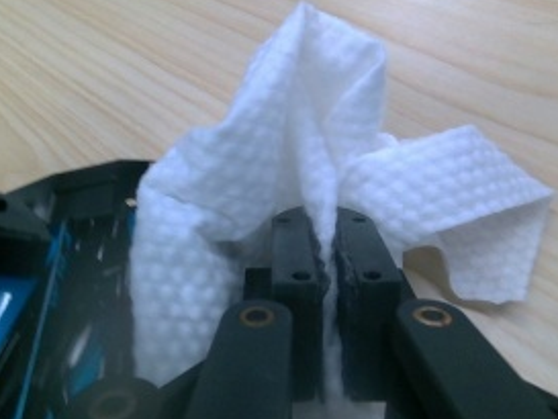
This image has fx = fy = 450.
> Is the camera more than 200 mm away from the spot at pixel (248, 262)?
no
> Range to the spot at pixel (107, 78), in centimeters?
approximately 17.6 cm
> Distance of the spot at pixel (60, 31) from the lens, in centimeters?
approximately 20.1 cm
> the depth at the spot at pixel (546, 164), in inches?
approximately 4.6 in
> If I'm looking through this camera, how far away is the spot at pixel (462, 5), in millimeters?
approximately 154 mm
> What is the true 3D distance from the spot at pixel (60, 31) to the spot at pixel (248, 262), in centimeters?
approximately 17.5 cm
